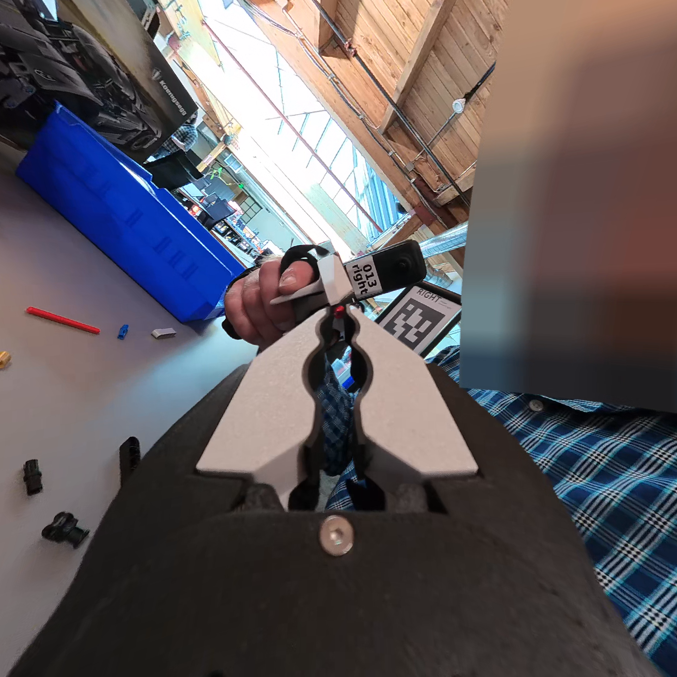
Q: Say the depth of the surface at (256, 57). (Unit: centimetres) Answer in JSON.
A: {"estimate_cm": 489.6}
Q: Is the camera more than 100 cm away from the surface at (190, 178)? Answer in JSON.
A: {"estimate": true}
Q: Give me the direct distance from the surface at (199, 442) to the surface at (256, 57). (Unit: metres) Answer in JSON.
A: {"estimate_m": 6.995}
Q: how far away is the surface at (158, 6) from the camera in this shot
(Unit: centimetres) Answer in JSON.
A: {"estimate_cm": 457.0}
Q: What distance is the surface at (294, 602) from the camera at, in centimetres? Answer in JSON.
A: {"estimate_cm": 4.2}
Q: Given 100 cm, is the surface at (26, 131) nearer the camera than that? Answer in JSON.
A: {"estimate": true}
